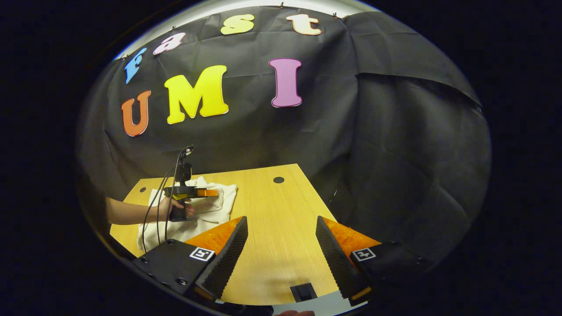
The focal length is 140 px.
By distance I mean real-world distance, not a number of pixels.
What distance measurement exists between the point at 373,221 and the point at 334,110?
2.537 feet

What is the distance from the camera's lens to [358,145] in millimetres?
748

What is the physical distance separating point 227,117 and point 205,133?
0.492ft

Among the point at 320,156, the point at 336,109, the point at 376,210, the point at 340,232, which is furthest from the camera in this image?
the point at 320,156

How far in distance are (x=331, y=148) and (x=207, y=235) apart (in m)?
0.854

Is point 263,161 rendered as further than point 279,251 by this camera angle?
Yes

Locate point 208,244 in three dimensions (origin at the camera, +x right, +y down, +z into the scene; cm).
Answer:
(-5.7, 7.3, 8.1)

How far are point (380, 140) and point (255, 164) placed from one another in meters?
0.700

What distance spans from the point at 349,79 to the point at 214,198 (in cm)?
102.2

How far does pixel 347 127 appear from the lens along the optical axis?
2.589 ft

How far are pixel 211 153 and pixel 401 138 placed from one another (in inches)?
37.82

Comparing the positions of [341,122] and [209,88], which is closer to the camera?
[209,88]

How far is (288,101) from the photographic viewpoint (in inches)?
26.20

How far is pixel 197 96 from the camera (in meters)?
0.537

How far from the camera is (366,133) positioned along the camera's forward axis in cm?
67.4

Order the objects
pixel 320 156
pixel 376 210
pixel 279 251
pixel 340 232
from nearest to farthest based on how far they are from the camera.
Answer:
pixel 340 232 → pixel 279 251 → pixel 376 210 → pixel 320 156

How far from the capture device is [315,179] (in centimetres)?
93.3

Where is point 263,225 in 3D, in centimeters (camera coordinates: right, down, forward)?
(-6.2, 23.9, 42.0)

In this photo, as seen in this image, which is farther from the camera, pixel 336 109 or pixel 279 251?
pixel 336 109

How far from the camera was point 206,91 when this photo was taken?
1.770 feet

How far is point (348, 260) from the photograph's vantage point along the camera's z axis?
0.063 metres

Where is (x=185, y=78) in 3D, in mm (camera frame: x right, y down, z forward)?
(-493, -481, 468)

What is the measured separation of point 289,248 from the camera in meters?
0.334
